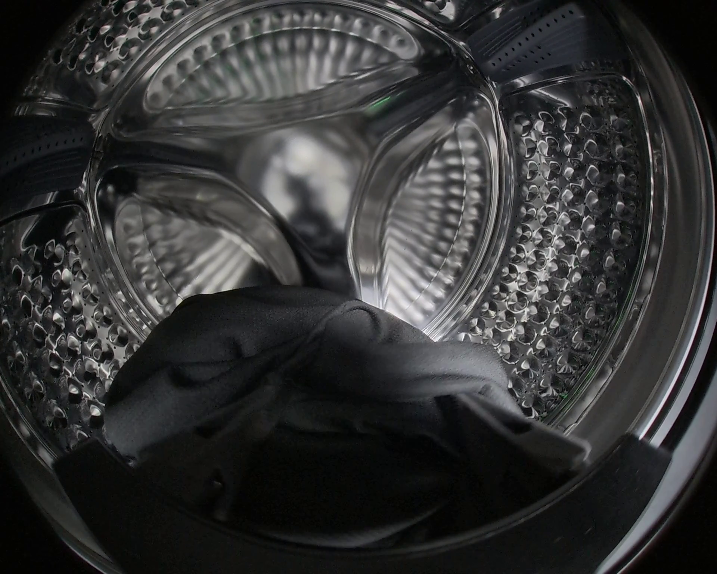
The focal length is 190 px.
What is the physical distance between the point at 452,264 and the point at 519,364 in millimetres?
156

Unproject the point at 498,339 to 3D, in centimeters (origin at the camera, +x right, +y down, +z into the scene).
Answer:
(17.8, 6.6, 20.6)

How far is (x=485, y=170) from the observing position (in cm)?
20.8

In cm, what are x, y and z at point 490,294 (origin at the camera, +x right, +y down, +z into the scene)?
(18.4, 1.1, 23.5)

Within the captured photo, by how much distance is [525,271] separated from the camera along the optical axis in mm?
191

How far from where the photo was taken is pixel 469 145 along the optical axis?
0.186 meters

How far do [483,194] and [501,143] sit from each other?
0.076 meters

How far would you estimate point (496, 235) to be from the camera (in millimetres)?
232

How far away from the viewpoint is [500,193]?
21.3 cm

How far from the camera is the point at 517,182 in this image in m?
0.187

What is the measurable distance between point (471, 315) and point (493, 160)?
0.715 ft

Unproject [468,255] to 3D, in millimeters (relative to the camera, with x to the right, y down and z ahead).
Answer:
(164, -46, 258)

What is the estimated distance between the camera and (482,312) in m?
0.238

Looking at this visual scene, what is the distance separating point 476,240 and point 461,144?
0.133m

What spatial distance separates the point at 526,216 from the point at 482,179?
0.255 ft

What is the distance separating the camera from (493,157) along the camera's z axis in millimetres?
195

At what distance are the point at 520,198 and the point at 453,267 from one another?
0.133 meters

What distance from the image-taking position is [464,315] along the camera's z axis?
0.260 metres
